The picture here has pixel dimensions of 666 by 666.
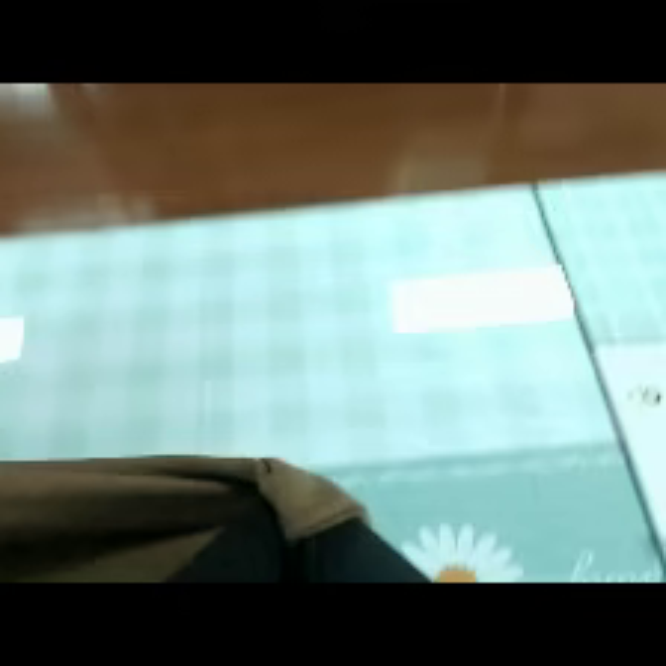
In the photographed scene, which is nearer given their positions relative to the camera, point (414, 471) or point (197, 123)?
point (414, 471)

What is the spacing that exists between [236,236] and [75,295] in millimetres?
198

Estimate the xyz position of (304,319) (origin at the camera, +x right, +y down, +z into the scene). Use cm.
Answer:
(1.7, -5.5, 74.1)

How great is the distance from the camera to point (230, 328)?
74.5cm

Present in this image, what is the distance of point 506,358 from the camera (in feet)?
2.221

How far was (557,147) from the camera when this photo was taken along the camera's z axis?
82.2 cm

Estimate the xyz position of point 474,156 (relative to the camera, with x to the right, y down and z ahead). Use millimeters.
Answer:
(225, -261, 830)

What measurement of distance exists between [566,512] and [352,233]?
38.5cm

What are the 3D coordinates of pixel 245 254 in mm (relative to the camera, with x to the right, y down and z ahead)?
(-51, -135, 793)

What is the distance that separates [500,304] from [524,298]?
0.026 meters

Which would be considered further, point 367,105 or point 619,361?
point 367,105

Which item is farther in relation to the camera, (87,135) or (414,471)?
(87,135)

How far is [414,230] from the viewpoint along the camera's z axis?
2.554 feet

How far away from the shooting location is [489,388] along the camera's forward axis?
663mm

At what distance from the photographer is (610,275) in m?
0.714

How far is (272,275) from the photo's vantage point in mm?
775

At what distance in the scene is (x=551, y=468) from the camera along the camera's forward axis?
1.995 ft

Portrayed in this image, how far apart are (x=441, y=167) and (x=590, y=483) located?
0.422 metres

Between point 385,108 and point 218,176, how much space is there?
23.8cm

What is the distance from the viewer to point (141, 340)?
0.746 meters

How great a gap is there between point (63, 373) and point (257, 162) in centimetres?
36.2
